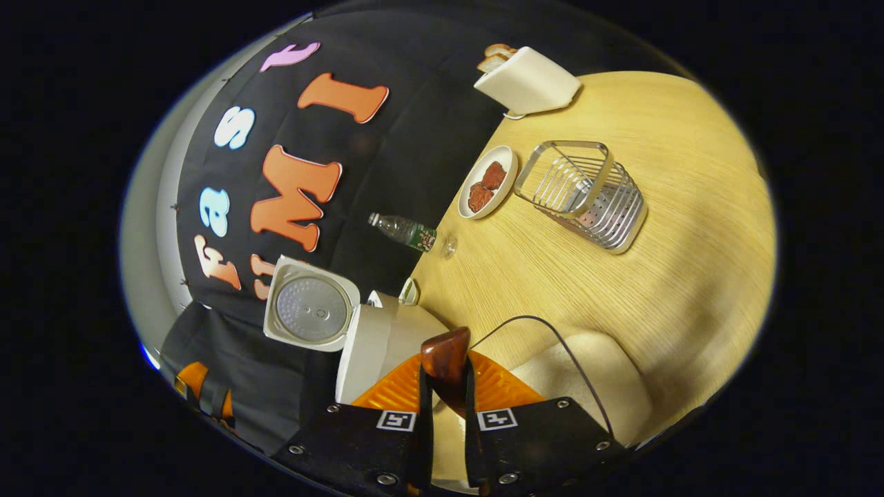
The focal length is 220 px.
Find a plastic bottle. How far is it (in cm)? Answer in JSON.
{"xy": [407, 232], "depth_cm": 47.0}
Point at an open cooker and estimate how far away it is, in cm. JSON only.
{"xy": [376, 345], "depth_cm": 24.2}
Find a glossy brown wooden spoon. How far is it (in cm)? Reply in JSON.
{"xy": [445, 353], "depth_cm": 10.0}
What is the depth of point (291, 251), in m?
0.671
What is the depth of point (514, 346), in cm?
25.0
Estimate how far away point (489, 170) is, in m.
0.478
